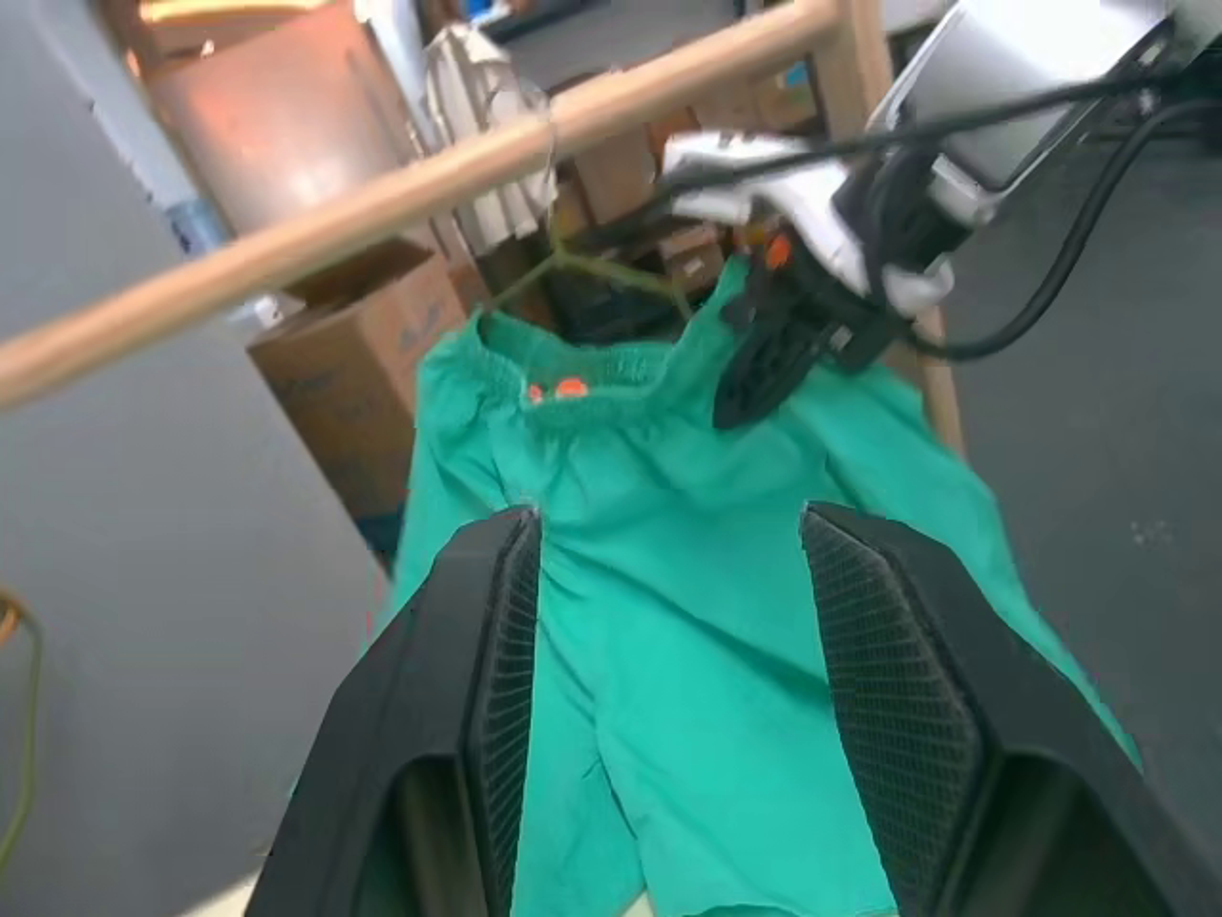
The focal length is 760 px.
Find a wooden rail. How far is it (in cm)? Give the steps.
Location: (401, 191)
Endpoints: (404, 169), (425, 218)
Size in the image = sqrt((425 - 404)**2 + (218 - 169)**2) = 53 px
Physical size ~ 2.2 cm
Distance from the camera = focal length * physical size / size in the image = 760 * 2.2 / 53 = 31.5 cm
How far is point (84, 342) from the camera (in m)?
0.30
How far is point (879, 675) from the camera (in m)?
0.08
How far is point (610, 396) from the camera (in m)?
0.39
